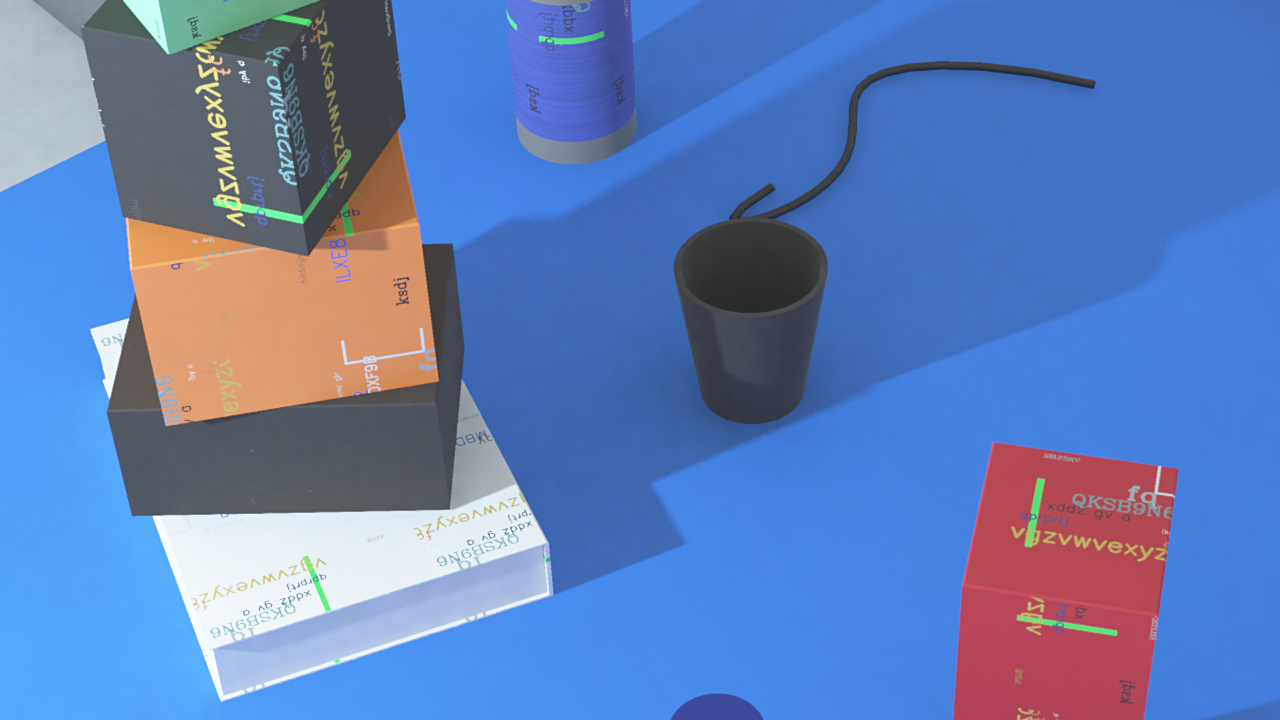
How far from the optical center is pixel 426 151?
4.545ft

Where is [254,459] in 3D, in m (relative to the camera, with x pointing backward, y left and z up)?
(-1.113, 0.168, -0.043)

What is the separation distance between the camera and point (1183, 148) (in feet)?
4.47

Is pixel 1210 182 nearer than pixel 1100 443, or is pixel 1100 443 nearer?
pixel 1100 443

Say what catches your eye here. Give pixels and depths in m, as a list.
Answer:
- box [248, 119]: 0.987 m

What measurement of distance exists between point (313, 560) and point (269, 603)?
3.0 centimetres

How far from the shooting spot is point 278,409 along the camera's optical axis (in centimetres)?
109.3

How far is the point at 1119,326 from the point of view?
1.26 meters

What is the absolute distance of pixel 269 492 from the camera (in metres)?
1.13

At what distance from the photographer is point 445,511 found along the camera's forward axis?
113.4 cm

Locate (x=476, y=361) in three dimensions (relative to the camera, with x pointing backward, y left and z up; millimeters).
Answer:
(-1258, 80, -1)

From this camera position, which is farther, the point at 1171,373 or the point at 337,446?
the point at 1171,373

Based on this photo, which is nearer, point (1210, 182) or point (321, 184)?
point (321, 184)

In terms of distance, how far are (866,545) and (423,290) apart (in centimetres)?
24.1

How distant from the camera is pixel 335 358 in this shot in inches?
42.48

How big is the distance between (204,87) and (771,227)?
323mm

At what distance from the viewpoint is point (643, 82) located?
142.4cm

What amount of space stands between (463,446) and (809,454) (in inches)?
6.46
